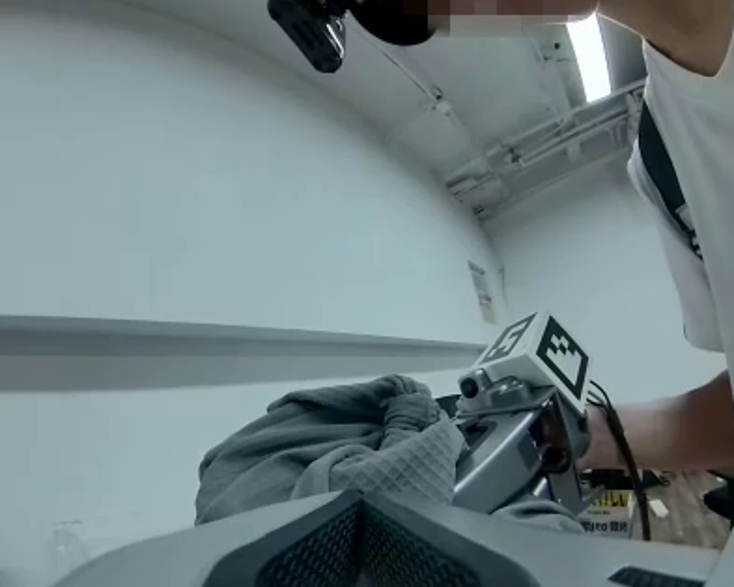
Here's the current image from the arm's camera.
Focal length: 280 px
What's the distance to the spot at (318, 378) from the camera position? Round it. roughly 1.05 m
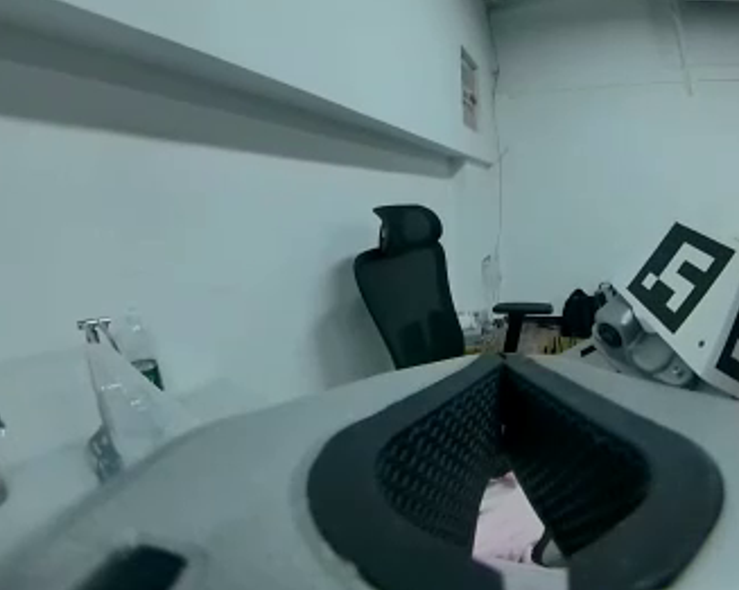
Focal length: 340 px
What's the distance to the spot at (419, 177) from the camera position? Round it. roughly 1.64 m
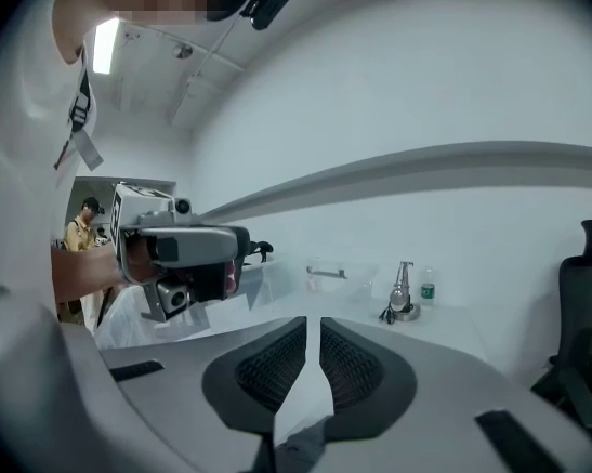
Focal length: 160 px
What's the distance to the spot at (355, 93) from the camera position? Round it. roughly 0.67 m
